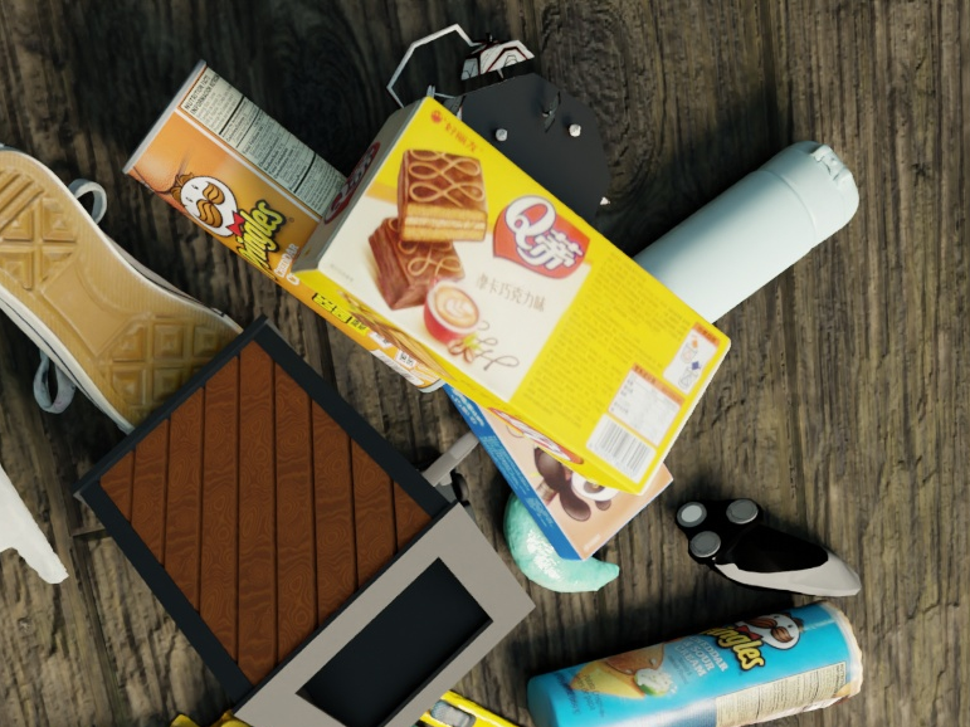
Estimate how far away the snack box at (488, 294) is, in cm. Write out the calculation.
Edge pixels: (349, 175), (687, 419)
True size across the view ≈ 23.3 cm
Size in the image = √((687 - 349)² + (419 - 175)²) = 417 px
Focal length ≈ 1150 px
Depth = focal length · true size / size in the image = 1150 · 23.3 / 417 = 64.3 cm
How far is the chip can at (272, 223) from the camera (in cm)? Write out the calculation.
Edge pixels: (132, 154), (443, 384)
True size across the view ≈ 22.4 cm
Size in the image = √((443 - 132)² + (384 - 154)²) = 387 px
Depth = focal length · true size / size in the image = 1150 · 22.4 / 387 = 66.6 cm
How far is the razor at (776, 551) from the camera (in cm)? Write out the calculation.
Edge pixels: (682, 503), (849, 596)
True size across the view ≈ 13.7 cm
Size in the image = √((849 - 682)² + (596 - 503)²) = 191 px
Depth = focal length · true size / size in the image = 1150 · 13.7 / 191 = 82.5 cm
